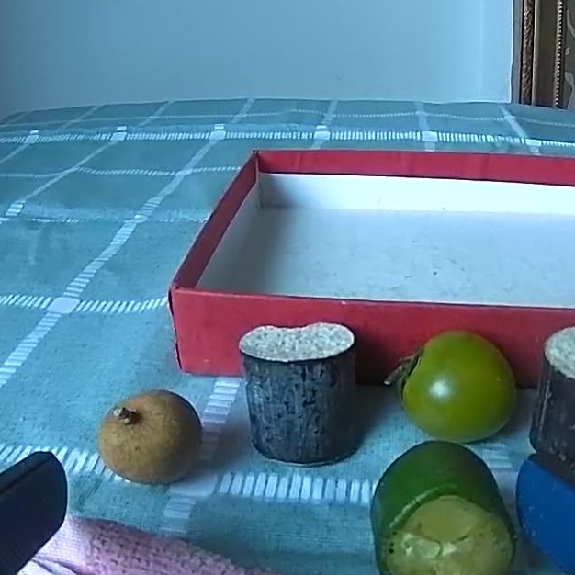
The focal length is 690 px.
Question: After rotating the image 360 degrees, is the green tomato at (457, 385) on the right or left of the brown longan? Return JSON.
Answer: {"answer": "right"}

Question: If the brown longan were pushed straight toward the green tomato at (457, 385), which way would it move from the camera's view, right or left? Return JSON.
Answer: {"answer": "right"}

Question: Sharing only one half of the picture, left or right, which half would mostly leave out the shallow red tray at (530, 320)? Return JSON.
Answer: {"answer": "left"}

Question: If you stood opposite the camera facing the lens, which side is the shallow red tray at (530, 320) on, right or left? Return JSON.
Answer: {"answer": "left"}

